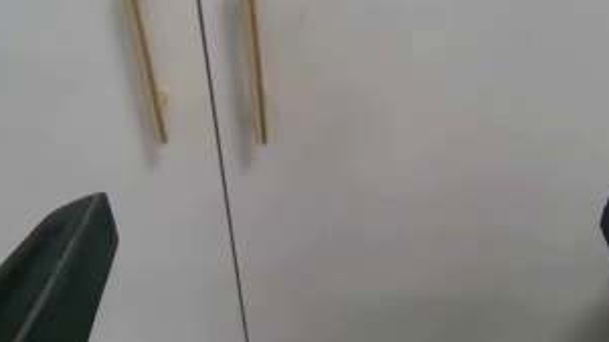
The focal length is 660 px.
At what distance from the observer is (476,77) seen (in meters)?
0.514

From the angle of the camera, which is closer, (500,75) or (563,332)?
(500,75)

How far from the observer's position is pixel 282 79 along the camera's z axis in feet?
1.684

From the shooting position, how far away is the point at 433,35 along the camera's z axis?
0.492m

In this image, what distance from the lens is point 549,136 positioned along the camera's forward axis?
1.800 ft

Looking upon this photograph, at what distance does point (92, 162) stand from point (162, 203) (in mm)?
69

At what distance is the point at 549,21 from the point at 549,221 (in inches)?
7.99

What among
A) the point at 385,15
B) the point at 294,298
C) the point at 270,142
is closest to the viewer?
the point at 385,15

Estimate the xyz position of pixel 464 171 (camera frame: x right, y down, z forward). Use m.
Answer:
(0.137, 0.000, 0.570)

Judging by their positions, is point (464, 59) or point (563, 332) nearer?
point (464, 59)

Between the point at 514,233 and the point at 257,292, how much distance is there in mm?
257

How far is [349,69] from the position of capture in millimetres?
509

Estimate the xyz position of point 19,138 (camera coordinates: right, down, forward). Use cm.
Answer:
(-23.3, -2.6, 54.5)

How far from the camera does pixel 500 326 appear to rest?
2.305 ft

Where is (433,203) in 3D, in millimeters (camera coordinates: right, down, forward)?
(115, 29, 592)

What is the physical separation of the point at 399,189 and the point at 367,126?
74mm

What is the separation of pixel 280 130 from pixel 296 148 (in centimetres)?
2.2

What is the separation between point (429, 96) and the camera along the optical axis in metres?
0.524

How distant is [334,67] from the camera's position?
1.665 feet

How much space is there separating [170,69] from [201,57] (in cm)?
2.6

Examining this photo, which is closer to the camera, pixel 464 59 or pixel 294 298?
pixel 464 59

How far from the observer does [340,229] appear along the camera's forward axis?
24.00 inches

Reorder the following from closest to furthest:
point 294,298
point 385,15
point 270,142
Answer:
point 385,15 < point 270,142 < point 294,298
